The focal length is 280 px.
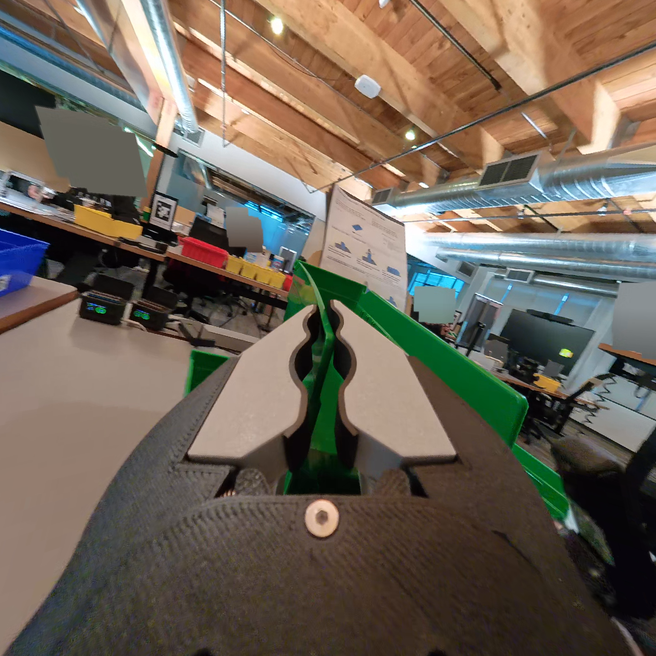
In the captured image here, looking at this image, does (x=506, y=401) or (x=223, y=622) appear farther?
(x=506, y=401)

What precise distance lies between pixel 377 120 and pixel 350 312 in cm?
533.9

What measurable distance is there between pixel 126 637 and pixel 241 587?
0.01 meters

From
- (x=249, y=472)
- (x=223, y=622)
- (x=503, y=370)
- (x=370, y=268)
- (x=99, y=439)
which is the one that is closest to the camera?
(x=223, y=622)

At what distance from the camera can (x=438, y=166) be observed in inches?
193.35

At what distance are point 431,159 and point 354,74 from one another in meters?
2.31

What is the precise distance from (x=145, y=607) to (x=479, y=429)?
7.3 centimetres

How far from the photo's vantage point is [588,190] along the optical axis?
8.522 ft

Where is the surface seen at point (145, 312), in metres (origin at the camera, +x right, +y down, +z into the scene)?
(-0.430, -0.037, 0.656)

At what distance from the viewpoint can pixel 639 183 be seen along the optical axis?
2.28 metres

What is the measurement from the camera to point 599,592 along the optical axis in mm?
192

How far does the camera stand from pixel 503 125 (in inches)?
135.16

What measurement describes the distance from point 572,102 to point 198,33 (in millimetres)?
4129

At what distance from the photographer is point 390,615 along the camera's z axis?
0.04 meters

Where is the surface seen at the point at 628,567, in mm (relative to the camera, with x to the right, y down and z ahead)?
(204, 163, 190)

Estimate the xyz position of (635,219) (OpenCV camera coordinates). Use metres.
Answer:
(4.673, -1.648, 4.259)

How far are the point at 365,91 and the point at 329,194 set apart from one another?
3.28 m

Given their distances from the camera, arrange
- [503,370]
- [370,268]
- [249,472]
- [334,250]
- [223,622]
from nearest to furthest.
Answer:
[223,622]
[249,472]
[334,250]
[370,268]
[503,370]

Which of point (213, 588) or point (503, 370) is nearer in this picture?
point (213, 588)

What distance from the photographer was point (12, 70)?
4.72 m

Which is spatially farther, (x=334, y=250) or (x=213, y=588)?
(x=334, y=250)

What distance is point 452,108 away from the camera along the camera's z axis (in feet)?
11.18

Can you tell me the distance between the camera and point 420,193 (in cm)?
458.0
